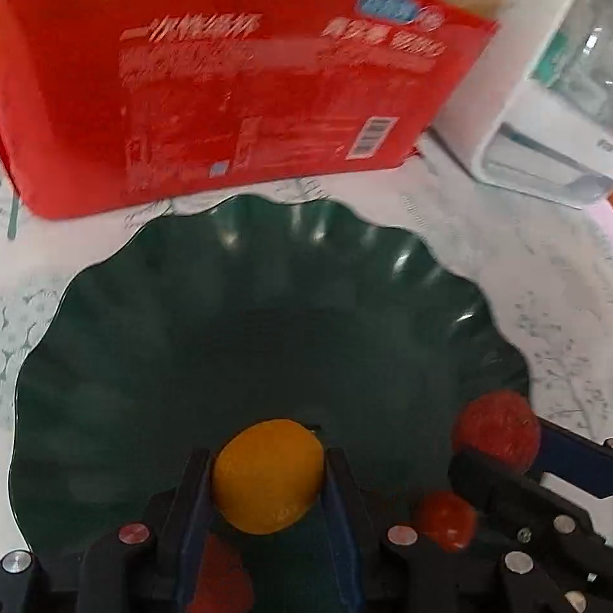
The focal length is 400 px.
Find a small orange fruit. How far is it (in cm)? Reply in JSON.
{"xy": [268, 475], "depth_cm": 10.5}
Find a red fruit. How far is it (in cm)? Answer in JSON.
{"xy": [222, 596], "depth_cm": 11.0}
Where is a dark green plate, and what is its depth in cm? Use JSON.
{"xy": [233, 316], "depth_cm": 18.0}
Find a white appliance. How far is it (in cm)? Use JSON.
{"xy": [511, 122], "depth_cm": 21.0}
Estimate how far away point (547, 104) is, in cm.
18.1
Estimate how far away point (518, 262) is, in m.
0.250
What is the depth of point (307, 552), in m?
0.145
